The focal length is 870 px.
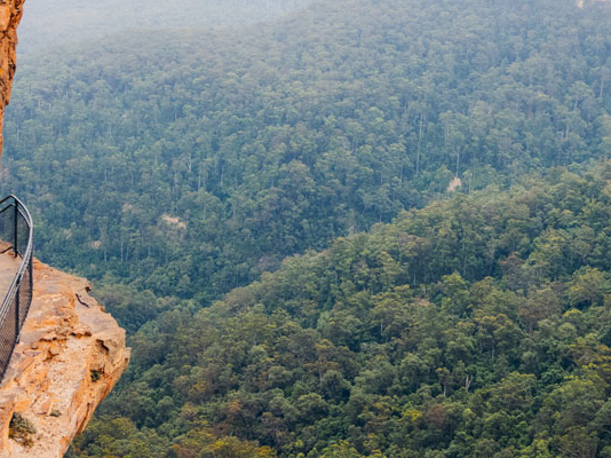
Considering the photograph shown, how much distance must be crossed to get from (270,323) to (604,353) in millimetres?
15624

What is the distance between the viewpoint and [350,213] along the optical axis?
72.7m

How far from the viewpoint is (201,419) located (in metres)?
34.3

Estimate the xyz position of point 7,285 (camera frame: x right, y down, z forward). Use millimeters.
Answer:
(-4331, 781, 13333)

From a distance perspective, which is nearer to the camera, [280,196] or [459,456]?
[459,456]

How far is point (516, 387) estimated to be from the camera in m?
32.7

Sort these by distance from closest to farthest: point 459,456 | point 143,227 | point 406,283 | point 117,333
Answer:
point 117,333
point 459,456
point 406,283
point 143,227

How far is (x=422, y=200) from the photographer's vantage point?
7729 cm

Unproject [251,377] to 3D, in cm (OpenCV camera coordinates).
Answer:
(-216, 599, 3723)

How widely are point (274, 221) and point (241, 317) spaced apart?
25376 mm

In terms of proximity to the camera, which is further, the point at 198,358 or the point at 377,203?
the point at 377,203

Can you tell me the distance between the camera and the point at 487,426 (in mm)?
30556

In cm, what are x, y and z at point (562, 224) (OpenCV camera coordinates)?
(1460, -23, 4889)

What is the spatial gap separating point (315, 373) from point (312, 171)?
40231mm

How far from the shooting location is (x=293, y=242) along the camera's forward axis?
68300 mm

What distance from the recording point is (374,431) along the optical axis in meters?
32.0

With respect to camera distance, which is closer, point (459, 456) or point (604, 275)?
point (459, 456)

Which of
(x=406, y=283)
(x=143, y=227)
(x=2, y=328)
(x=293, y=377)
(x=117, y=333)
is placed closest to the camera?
(x=2, y=328)

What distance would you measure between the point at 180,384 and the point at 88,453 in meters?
8.56

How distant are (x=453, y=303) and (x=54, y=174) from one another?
43.2 metres

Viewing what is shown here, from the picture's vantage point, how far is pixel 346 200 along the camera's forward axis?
244 feet

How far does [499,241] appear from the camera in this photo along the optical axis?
48.3 m

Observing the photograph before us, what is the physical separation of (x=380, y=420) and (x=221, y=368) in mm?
8504
